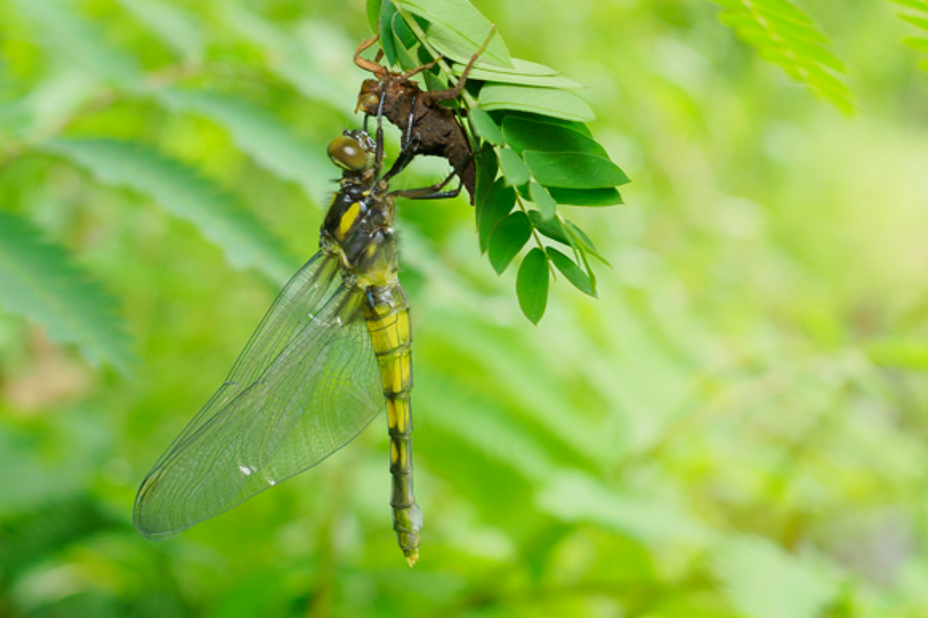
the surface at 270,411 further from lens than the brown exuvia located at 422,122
yes
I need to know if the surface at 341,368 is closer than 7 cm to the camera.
no
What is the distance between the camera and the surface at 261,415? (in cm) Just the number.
17.5
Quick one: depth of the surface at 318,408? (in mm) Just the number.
178
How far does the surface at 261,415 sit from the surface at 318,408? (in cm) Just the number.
0.8
